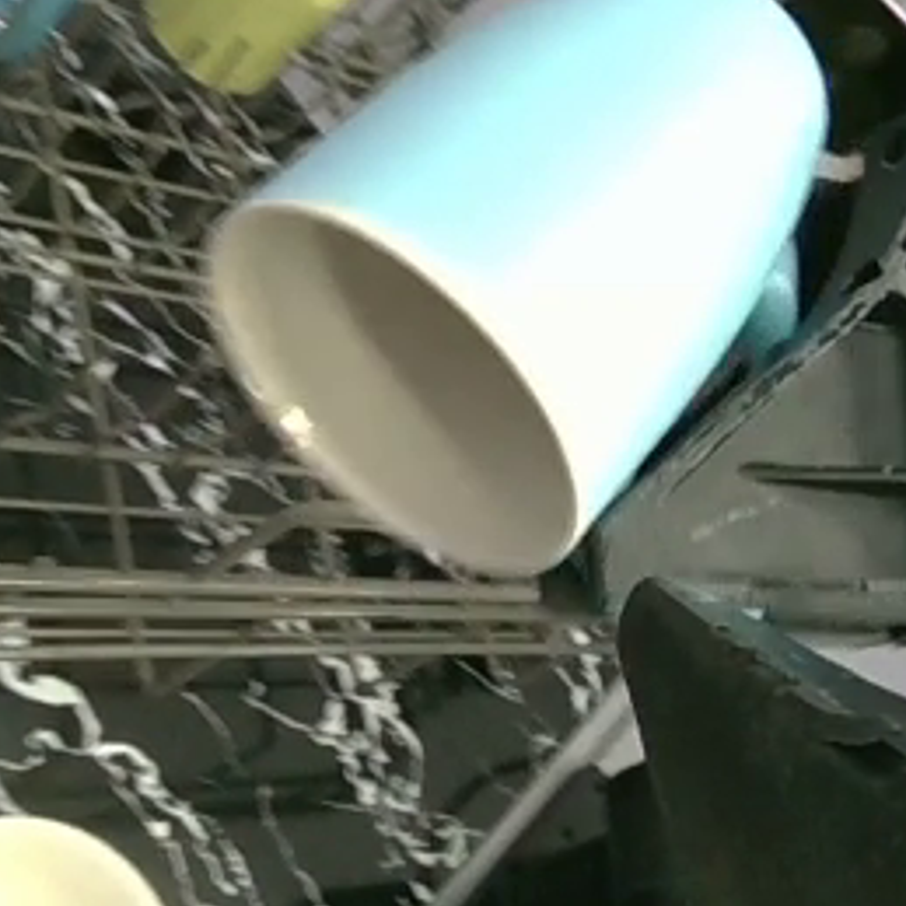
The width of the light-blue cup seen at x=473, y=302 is 7.5 cm.
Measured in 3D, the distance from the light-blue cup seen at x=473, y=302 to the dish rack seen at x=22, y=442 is 41.7 cm.
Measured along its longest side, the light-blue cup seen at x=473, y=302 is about 12.0 cm.
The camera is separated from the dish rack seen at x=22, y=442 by 59.7 cm.
